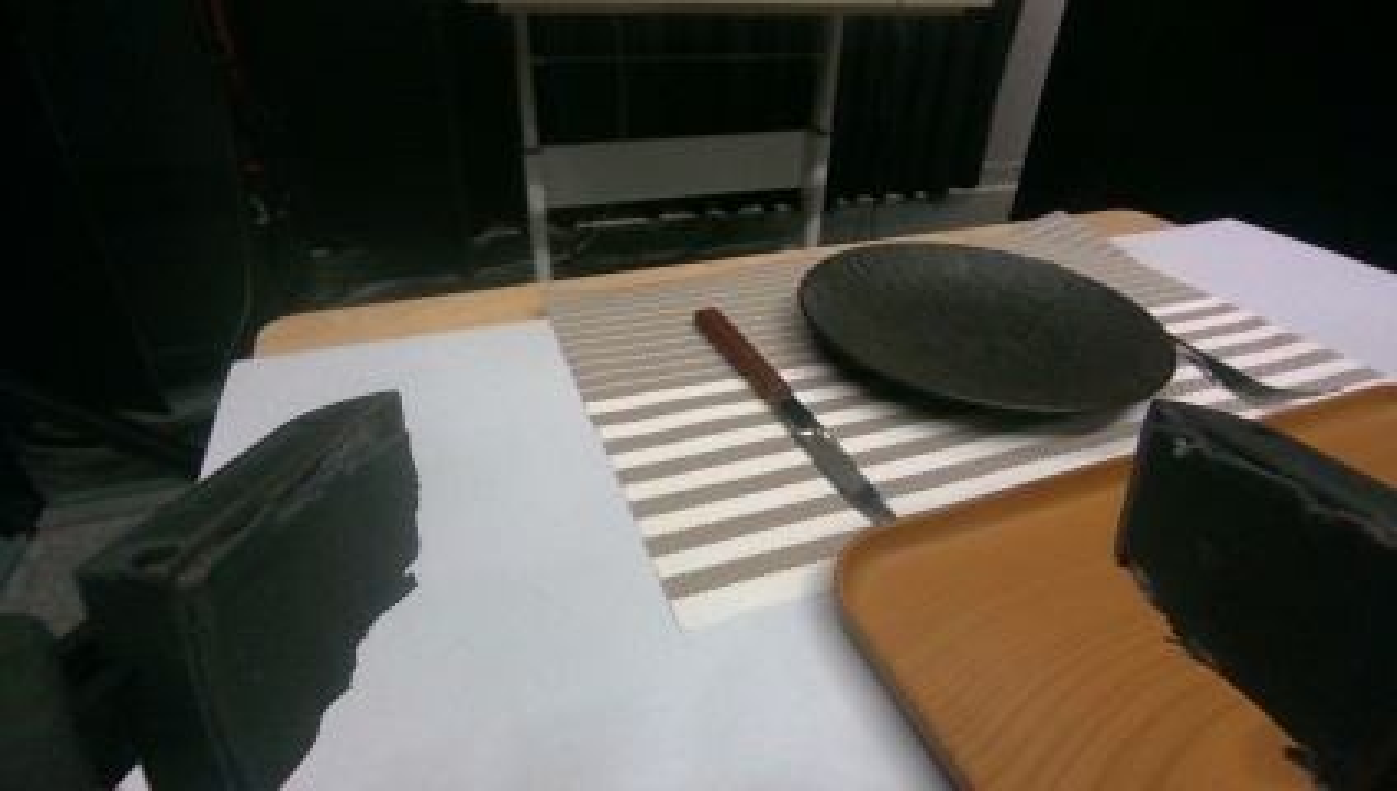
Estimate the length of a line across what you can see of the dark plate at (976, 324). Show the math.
Physical span ~ 20.3 cm
Edge pixels: (798, 296), (1175, 359)
Span in the image = sqrt((1175 - 798)**2 + (359 - 296)**2) = 382 px
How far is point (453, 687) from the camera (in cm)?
22.8
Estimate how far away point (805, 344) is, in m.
0.425
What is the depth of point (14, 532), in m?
1.107
